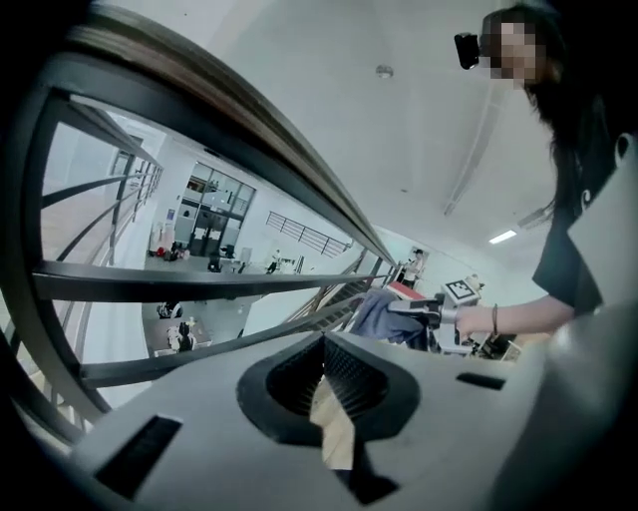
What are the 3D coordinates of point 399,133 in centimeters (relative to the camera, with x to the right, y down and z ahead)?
(170.5, -272.4, 257.2)

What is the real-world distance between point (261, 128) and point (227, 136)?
0.04 meters

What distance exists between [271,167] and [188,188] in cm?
863.0

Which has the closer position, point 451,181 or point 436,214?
point 451,181

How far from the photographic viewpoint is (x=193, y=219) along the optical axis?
6.02m

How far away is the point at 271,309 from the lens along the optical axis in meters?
2.87

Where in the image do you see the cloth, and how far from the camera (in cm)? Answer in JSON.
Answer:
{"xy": [384, 317], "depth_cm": 30.4}

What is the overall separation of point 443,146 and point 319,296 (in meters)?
4.83

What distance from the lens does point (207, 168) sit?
18.647 ft

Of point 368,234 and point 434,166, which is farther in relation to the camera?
point 434,166

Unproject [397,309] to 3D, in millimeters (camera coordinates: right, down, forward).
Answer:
(164, 119, 300)

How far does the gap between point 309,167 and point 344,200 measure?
0.14 m

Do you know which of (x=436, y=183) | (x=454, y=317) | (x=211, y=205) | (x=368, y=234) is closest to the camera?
(x=454, y=317)

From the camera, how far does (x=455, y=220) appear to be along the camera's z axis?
436.7 centimetres

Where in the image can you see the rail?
(249, 120)

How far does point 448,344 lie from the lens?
0.20 meters

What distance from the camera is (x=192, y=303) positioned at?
4035mm

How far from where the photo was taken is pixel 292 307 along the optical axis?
134.92 inches

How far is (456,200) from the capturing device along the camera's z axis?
3.42 metres
